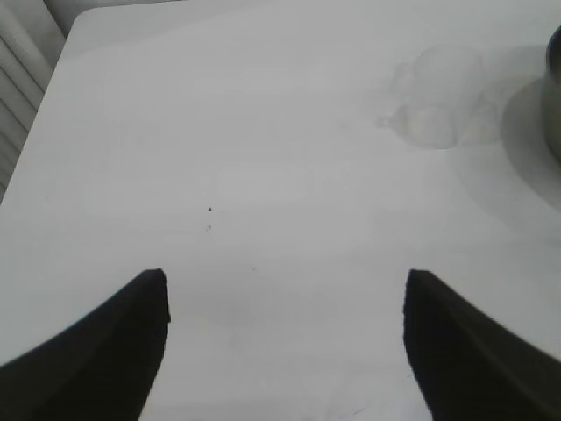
Identify the one closer to the camera: the point at (434,110) or the point at (188,386).
=> the point at (188,386)
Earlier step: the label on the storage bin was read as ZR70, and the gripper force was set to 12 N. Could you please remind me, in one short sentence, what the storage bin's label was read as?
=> The storage bin's label was read as ZR70.
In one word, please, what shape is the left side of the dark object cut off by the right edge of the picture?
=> Curved
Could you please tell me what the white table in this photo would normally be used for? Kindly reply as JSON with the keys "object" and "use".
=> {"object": "white table", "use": "holding things on a flat surface"}
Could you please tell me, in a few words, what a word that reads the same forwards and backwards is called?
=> It's called a palindrome.
If I'm looking through this camera, how far away is the point at (165,35)?
=> 0.569 metres
Give the depth of the point at (298,210) relative to the camera.
=> 0.412 metres
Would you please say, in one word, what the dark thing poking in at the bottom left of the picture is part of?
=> Gripper
